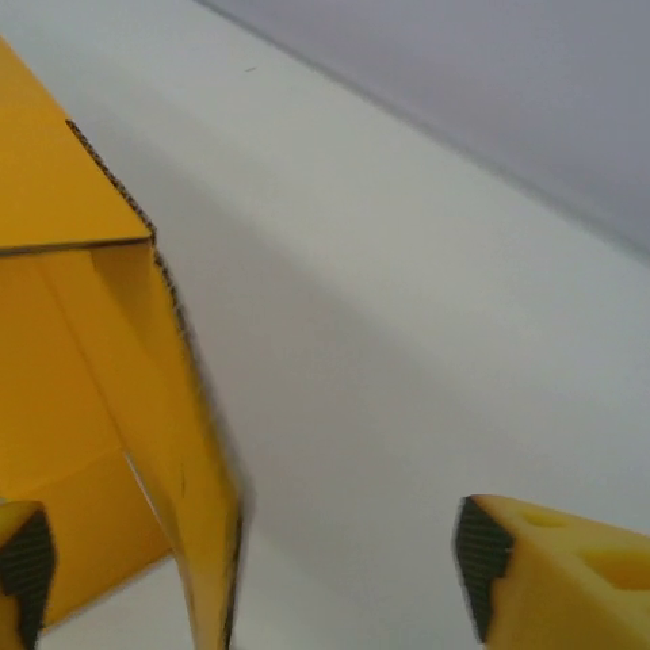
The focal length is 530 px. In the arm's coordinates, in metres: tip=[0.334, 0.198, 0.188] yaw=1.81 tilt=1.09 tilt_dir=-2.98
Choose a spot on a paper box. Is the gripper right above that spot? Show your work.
Paper box: at (39, 366)
Going straight down, the gripper lands at: (196, 632)
Offset right in the picture ~ -0.086 m
Offset up in the picture ~ 0.112 m
Picture right, in the arm's axes = (cos(yaw), sin(yaw)) = (cos(1.81), sin(1.81)) = (-0.237, 0.972)
Picture up, in the arm's axes = (-sin(yaw), cos(yaw)) = (-0.972, -0.237)
Move = offset right * picture right + offset up * picture up = -0.086 * (-0.237, 0.972) + 0.112 * (-0.972, -0.237) = (-0.088, -0.110) m
New position = tip + move = (0.334, 0.198) + (-0.088, -0.110) = (0.246, 0.088) m
Distance to move = sqrt((-0.088)**2 + (-0.110)**2) = 0.141 m
Lined up (within 0.02 m)? 0.141 >= 0.02, so no
